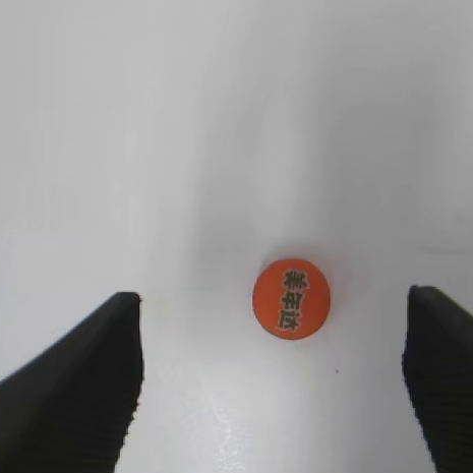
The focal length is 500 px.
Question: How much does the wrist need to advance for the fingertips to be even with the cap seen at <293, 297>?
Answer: 45 mm

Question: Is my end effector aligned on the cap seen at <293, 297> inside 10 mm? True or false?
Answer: false

